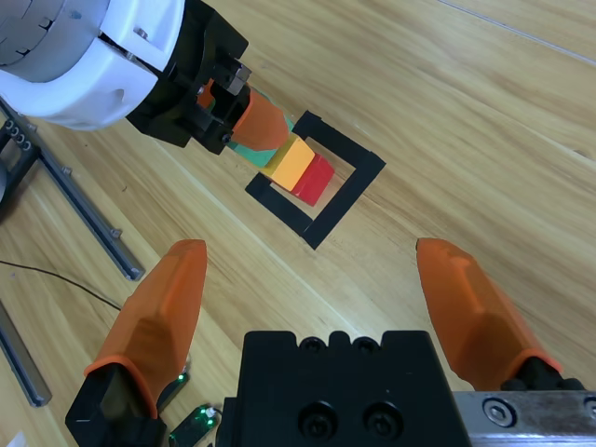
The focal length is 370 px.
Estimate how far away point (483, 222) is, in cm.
29.1
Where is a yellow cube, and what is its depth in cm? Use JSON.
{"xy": [291, 162], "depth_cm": 28.6}
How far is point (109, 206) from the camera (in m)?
0.45
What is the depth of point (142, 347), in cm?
9.3
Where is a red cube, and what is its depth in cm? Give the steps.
Pixel: (317, 177)
Endpoints: (302, 199), (327, 160)
Span in pixels = √((327 - 302)² + (199 - 160)²) = 46 px
Real span ≈ 4.1 cm
Depth = focal length × real span / span in pixels = 370 × 4.1 / 46 = 33.0 cm
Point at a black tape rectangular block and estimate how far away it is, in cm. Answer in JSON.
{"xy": [358, 191], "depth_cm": 33.4}
